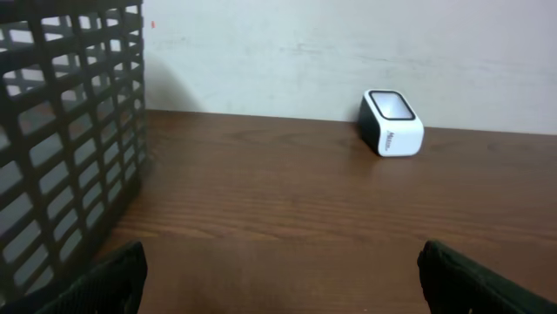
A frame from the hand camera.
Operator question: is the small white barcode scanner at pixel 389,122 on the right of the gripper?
Yes.

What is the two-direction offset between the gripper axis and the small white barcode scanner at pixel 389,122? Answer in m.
Right by 0.186 m, then down by 0.086 m.

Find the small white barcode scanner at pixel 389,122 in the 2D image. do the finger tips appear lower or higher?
Lower.

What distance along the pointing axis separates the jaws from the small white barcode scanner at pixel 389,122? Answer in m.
0.389 m.

